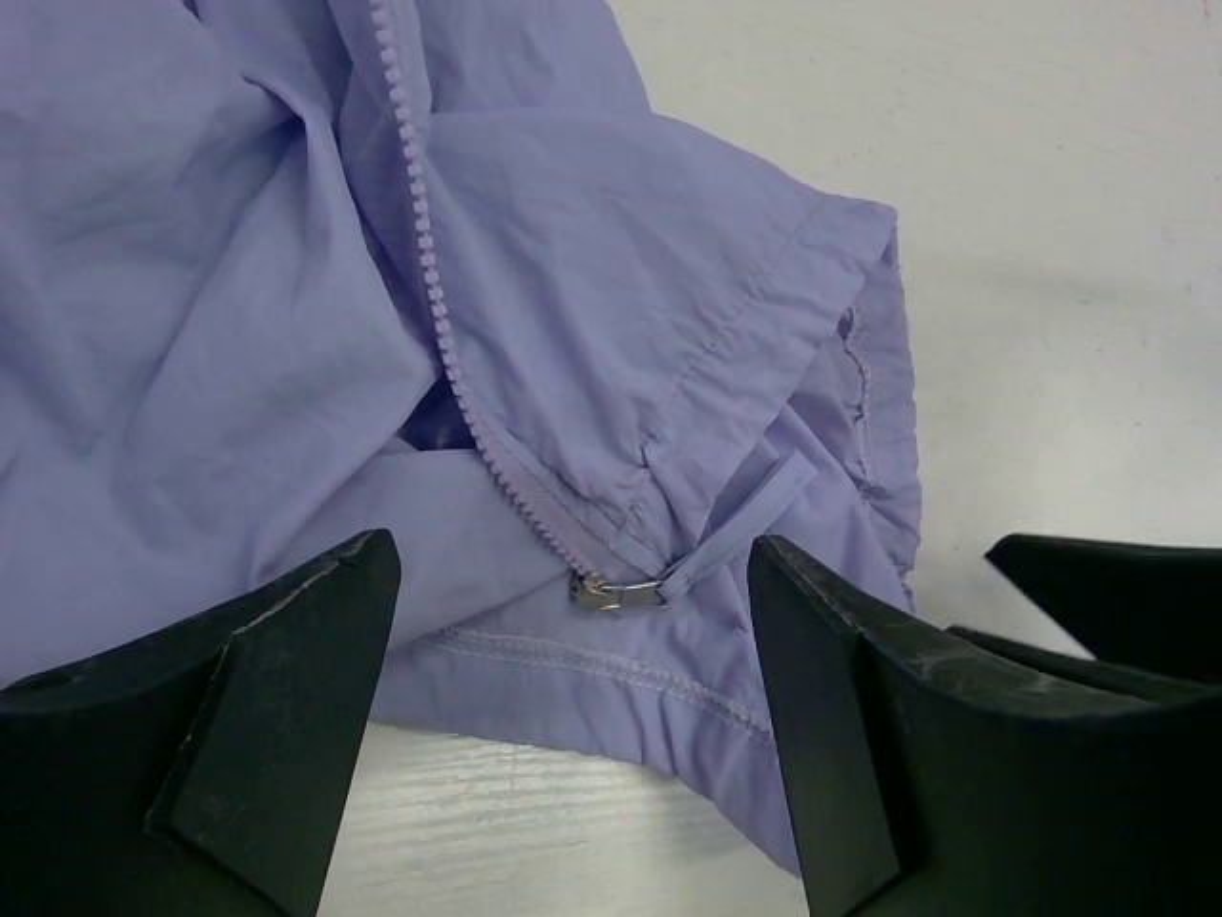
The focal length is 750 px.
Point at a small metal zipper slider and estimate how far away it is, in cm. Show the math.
Pixel: (600, 593)
Opposite edges: (571, 593), (657, 593)
Apparent size = 657 − 571 = 86 px
True size ≈ 2.3 cm
Distance from the camera = focal length × true size / apparent size = 750 × 2.3 / 86 = 20.1 cm
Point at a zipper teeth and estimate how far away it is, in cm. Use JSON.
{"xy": [464, 409], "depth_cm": 16.8}
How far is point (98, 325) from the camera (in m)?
0.15
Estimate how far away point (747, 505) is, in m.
0.20
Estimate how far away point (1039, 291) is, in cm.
30.4
